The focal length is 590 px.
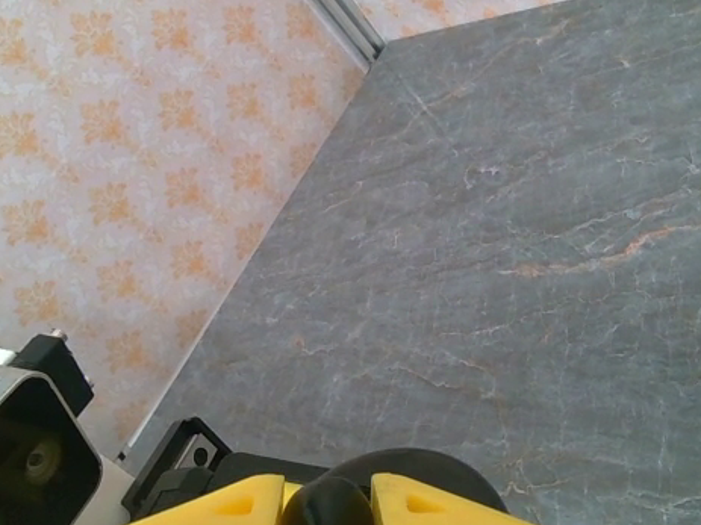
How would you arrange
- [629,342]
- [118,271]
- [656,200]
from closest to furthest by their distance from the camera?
1. [629,342]
2. [656,200]
3. [118,271]

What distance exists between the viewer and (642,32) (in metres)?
0.519

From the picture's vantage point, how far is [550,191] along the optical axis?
485 millimetres

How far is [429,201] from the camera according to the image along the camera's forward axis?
1.881 feet

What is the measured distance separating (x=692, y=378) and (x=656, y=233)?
4.27 inches

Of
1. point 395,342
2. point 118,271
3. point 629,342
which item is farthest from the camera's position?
point 118,271

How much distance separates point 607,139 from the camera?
1.561ft

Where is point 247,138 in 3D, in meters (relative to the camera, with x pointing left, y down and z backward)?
(0.139, -0.167, -0.798)

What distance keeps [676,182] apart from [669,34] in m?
0.160

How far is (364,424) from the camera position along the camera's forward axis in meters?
0.470

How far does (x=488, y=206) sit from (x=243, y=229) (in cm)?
39.7

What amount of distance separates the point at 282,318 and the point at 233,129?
29.7 centimetres

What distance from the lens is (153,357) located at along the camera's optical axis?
76.3 centimetres

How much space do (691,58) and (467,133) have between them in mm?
198

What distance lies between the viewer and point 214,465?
0.190 m

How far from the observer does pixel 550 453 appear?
1.194 feet

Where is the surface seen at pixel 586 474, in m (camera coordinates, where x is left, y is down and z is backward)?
(-0.137, 0.123, -0.344)

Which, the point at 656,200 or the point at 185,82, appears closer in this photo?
the point at 656,200

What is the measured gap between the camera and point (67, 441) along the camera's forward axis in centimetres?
13.6

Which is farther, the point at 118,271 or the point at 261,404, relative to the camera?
the point at 118,271

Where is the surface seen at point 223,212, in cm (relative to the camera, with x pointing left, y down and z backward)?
(17.1, -6.7, -79.2)

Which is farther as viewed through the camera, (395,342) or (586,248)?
(395,342)

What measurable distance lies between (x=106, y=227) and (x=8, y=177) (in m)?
0.118
